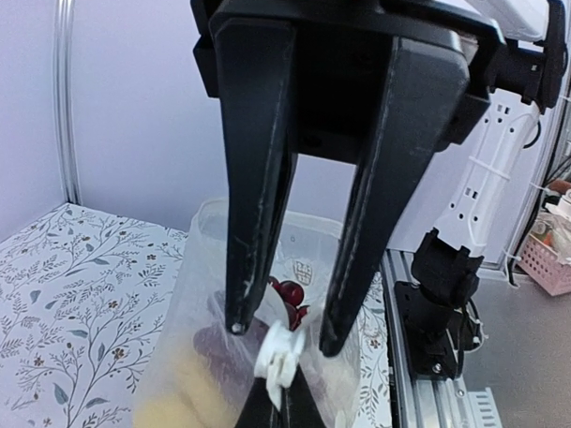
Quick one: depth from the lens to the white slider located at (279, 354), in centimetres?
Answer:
8.4 centimetres from the camera.
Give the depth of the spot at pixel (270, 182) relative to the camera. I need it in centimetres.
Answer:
It's about 7.2 centimetres away.
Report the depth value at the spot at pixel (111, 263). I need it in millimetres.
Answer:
Approximately 471 millimetres.
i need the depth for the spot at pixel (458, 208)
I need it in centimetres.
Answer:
Around 33.7 centimetres.
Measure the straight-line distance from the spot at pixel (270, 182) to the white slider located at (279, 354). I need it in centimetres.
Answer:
Best guess: 4.8 centimetres.
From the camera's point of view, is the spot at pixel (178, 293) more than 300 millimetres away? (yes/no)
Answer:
Yes.
